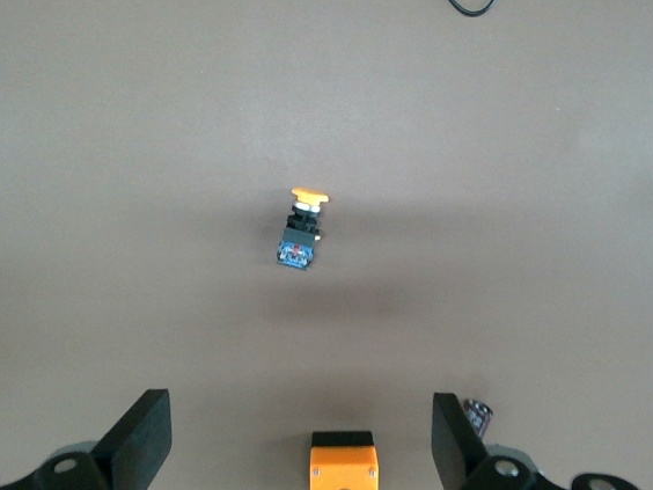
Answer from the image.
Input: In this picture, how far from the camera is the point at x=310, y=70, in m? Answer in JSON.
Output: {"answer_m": 0.456}
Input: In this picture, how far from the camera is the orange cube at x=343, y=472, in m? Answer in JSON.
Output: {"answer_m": 0.467}
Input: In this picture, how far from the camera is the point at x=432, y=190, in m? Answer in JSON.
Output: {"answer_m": 0.477}
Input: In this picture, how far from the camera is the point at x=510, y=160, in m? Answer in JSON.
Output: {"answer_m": 0.471}
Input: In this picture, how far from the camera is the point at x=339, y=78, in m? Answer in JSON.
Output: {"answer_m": 0.457}
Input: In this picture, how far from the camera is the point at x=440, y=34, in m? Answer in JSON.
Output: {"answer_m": 0.450}
